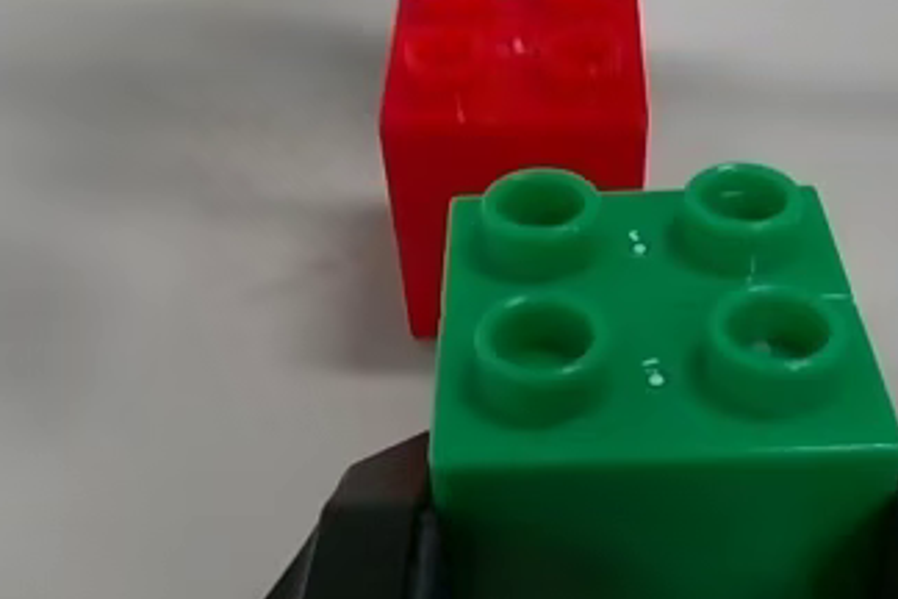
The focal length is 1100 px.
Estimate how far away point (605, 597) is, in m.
0.082
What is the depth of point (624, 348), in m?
0.081
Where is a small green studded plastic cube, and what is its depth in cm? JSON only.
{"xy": [666, 442], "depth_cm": 7.4}
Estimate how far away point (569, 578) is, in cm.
8.1
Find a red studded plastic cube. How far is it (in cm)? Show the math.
Position in the image: (514, 70)
Opposite edges: (384, 151), (647, 129)
Size in the image = sqrt((647 - 384)^2 + (151 - 129)^2) = 264 px
True size: about 2.9 cm
Depth = focal length * true size / size in the image = 1100 * 2.9 / 264 = 12.1 cm
